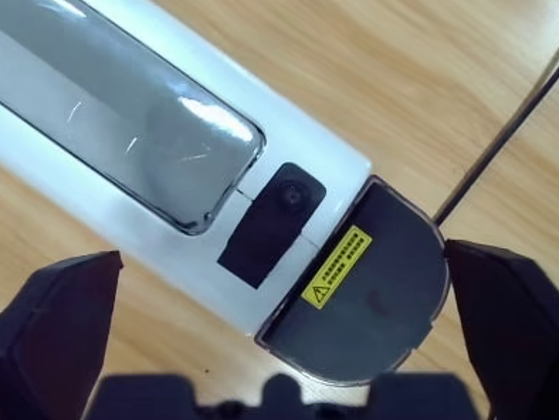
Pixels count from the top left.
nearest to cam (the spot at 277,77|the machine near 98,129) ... the machine near 98,129
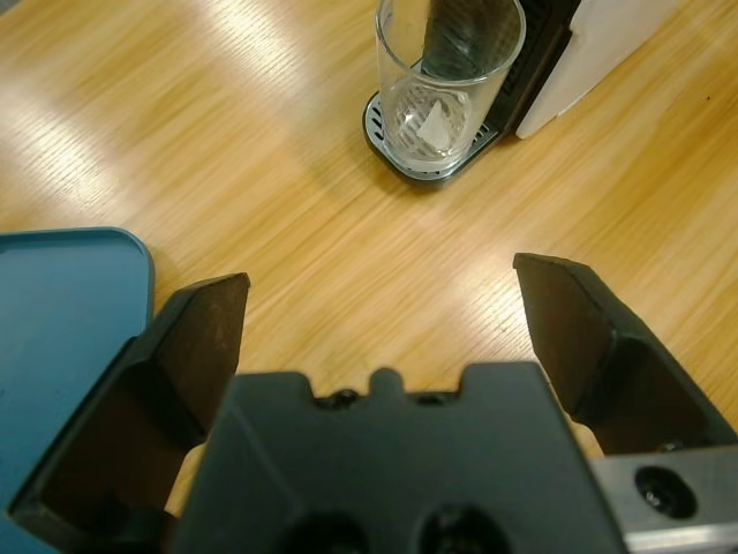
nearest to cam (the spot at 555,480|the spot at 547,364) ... the spot at 555,480
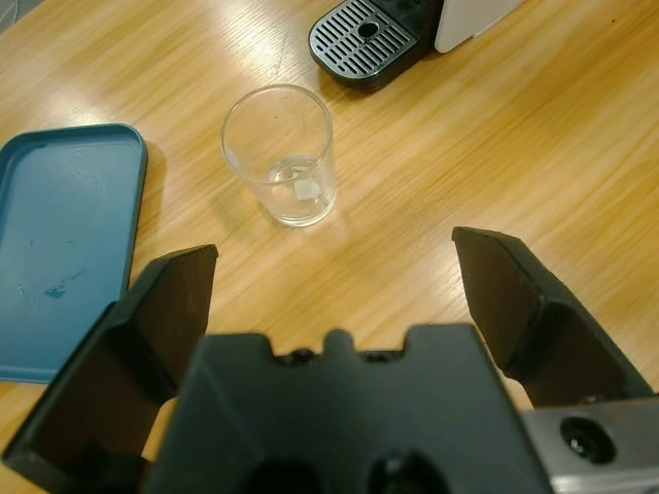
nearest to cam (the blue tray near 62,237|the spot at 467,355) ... the spot at 467,355
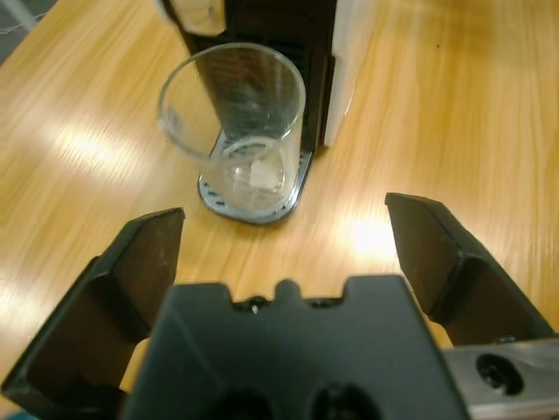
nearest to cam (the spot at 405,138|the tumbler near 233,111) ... the tumbler near 233,111
